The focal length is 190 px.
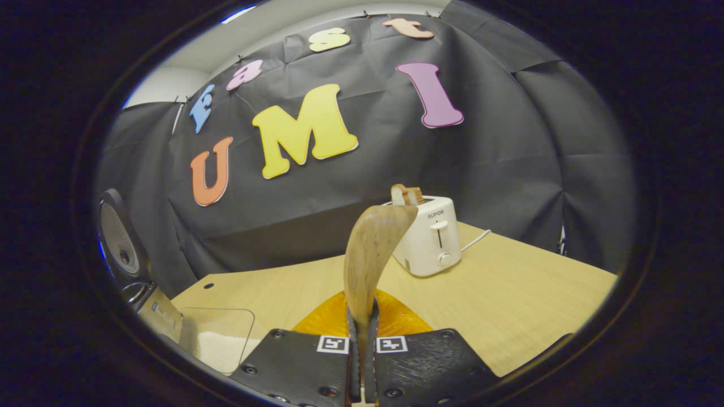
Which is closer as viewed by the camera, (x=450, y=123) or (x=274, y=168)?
(x=450, y=123)

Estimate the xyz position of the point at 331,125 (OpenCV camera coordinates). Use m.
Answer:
(-0.092, -0.348, 0.524)

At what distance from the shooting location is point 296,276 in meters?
0.52

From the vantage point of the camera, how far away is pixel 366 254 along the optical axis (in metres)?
0.09

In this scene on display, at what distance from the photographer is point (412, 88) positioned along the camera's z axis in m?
0.46

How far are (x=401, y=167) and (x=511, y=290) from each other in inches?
18.59

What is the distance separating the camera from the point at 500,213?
53.6 cm

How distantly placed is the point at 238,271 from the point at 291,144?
677 mm

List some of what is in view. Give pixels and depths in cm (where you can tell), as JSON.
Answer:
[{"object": "toaster", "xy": [427, 238], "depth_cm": 34.0}, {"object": "table", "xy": [509, 299]}, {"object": "spoon", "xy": [371, 254]}]

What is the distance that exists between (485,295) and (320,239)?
514 millimetres

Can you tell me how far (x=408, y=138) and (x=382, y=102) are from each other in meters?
0.17

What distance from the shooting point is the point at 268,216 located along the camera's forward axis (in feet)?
2.00

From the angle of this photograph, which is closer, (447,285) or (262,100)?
(447,285)

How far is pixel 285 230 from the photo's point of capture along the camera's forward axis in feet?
2.01

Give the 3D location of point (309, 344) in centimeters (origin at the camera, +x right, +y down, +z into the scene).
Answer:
(-2.3, 6.3, 6.3)

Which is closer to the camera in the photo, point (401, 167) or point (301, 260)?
point (401, 167)

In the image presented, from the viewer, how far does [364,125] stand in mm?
515

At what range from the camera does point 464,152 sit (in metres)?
0.51
